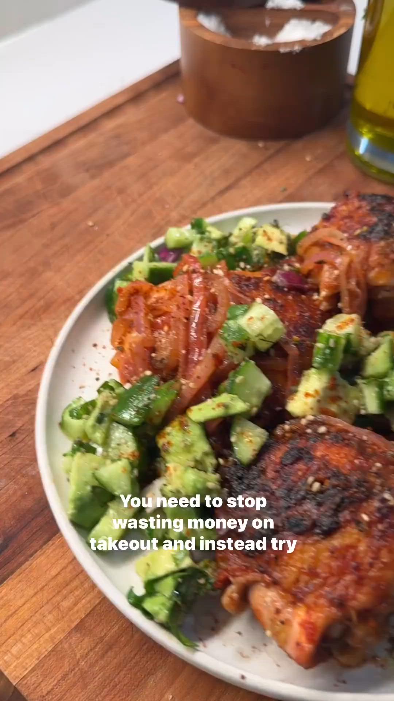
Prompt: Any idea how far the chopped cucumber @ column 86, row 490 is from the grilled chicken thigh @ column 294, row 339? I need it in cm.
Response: About 10.4 centimeters

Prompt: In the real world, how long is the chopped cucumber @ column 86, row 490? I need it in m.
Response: About 0.029 meters

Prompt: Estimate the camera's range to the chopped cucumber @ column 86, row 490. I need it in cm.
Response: About 35.3 centimeters

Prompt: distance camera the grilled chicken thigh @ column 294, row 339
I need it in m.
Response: About 0.381 meters

